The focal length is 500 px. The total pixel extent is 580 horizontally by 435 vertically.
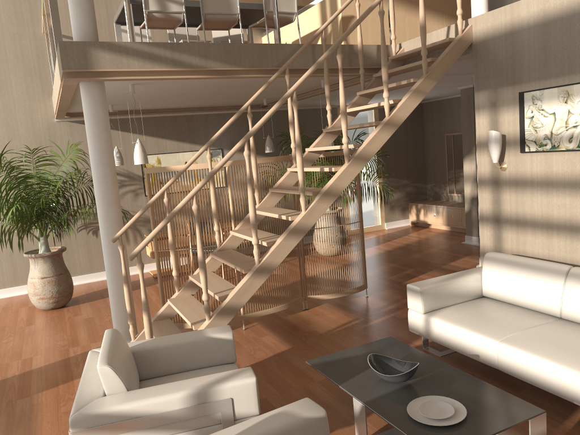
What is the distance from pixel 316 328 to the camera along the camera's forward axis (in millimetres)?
4770

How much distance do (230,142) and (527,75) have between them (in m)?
5.15

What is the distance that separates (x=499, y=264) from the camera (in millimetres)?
3922

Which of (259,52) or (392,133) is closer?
(392,133)

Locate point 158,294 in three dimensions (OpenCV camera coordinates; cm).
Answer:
(-169, 99, 647)

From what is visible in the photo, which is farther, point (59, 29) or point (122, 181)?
point (122, 181)

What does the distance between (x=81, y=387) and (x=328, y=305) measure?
3207 mm

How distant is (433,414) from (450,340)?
3.60 feet

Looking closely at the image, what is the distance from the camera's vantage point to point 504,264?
3884mm

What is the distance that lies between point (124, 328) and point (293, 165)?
85.2 inches

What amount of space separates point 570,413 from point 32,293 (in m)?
5.66

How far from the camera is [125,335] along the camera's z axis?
4.50m

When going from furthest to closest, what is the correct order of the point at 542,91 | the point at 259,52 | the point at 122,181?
1. the point at 122,181
2. the point at 259,52
3. the point at 542,91

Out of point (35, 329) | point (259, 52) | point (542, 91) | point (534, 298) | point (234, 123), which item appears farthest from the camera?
point (234, 123)

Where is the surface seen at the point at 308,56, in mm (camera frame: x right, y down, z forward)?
(180, -1579, 4922)

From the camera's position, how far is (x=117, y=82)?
16.0 feet

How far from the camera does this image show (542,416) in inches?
98.5

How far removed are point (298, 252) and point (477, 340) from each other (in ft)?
7.45

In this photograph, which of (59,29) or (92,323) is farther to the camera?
(92,323)

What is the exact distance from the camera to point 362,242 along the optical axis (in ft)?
18.1

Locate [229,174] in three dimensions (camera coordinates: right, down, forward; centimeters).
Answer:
(-57, -40, 469)

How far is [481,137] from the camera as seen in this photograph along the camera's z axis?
4492mm

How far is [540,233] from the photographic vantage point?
4.08 meters
